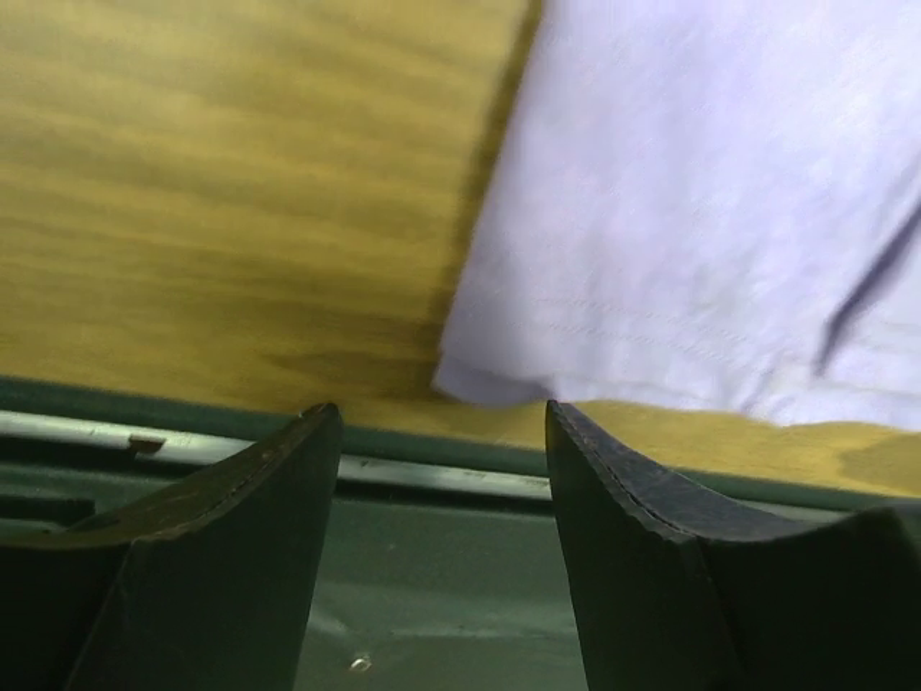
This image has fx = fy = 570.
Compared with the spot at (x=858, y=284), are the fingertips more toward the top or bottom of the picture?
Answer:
The fingertips are closer to the bottom edge than the spot at (x=858, y=284).
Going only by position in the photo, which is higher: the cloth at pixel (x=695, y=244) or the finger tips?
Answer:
In the photo, the cloth at pixel (x=695, y=244) appears higher than the finger tips.
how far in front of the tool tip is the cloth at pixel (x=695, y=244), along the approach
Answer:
Around 2.5 cm to go.
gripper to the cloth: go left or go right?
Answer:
The cloth? right.
